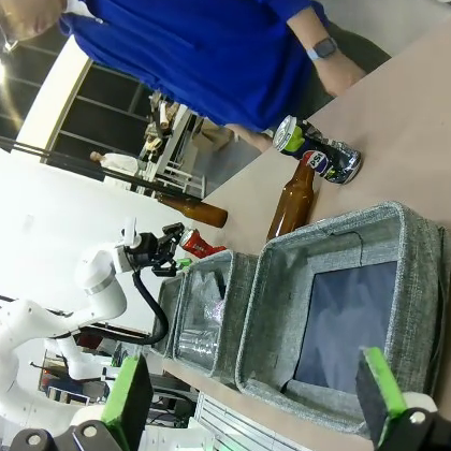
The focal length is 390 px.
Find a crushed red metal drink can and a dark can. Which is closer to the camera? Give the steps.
Crushed red metal drink can: pixel (191, 244), depth ≈ 91.7 cm
Dark can: pixel (299, 140), depth ≈ 52.3 cm
Comparison: 52.3 < 91.7
Answer: dark can
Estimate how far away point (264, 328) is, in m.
0.571
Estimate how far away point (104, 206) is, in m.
2.260
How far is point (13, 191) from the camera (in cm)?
200.7
